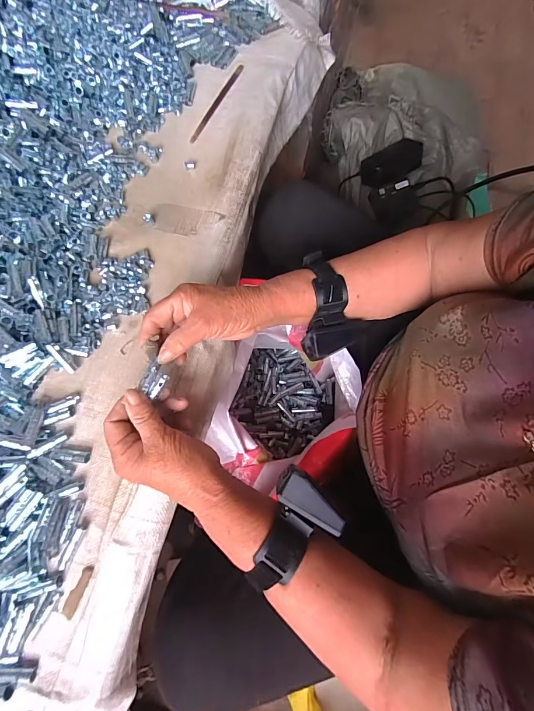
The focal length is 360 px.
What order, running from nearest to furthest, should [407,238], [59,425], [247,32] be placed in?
[407,238]
[59,425]
[247,32]

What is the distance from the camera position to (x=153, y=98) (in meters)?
0.51

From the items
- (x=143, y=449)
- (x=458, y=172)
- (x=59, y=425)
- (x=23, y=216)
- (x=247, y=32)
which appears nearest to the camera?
(x=143, y=449)

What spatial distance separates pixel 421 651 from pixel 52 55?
78.6 cm

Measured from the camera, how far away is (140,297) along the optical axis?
1.440ft

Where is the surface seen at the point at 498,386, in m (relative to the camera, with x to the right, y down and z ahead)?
(0.173, 0.022, 0.265)

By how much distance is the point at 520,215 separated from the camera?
26.9 cm

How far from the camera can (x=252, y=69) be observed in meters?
0.52

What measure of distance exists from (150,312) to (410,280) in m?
0.26

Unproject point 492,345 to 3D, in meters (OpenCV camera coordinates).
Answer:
(0.177, -0.009, 0.276)

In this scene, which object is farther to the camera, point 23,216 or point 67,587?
point 23,216

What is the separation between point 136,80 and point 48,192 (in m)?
0.21

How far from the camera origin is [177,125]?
1.689 feet

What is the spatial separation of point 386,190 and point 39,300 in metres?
0.61

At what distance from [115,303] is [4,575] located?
280 millimetres

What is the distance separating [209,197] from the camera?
471 millimetres

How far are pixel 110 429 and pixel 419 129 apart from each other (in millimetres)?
807

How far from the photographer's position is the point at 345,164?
72.9 centimetres

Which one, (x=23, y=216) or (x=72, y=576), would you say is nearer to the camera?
(x=72, y=576)

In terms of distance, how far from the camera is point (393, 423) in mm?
361

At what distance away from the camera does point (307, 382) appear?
0.62 meters

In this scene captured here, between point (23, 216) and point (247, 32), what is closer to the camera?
point (23, 216)

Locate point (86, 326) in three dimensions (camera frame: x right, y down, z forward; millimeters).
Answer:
(-206, -36, 428)
